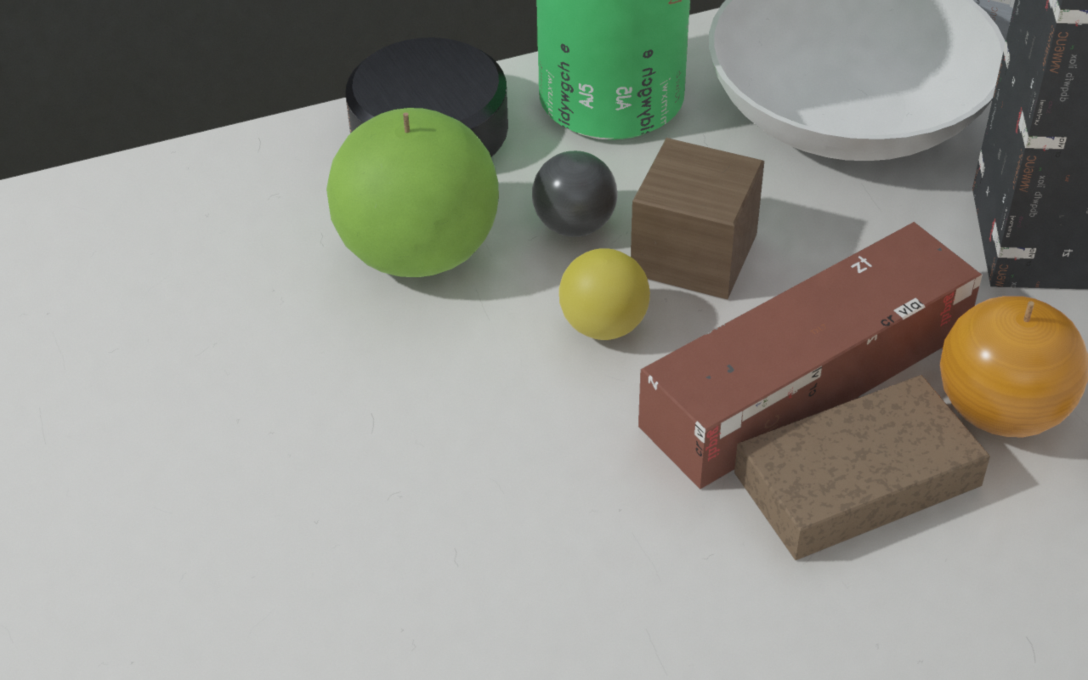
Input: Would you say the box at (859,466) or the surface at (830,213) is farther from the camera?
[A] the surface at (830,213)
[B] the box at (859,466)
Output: [A]
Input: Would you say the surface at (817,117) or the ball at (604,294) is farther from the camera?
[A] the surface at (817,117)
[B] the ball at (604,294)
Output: [A]
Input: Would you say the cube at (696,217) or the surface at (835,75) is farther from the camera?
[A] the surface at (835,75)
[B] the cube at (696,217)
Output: [A]
